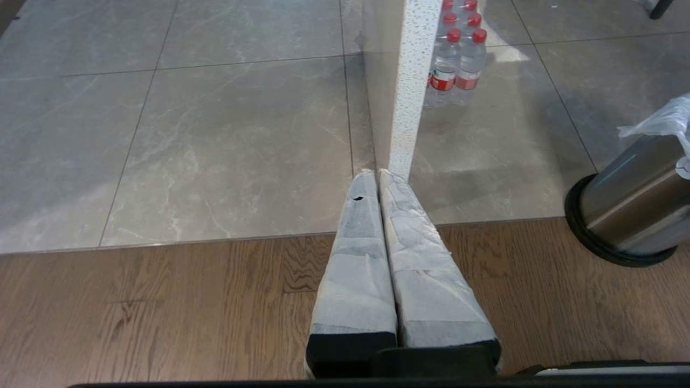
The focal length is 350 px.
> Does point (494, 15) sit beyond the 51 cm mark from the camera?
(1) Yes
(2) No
1
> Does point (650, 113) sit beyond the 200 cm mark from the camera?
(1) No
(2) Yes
1
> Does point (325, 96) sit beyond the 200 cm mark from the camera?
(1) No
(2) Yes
1
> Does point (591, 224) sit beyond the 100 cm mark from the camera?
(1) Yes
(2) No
2
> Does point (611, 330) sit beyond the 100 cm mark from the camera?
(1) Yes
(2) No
2
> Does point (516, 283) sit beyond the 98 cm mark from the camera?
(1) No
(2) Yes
1
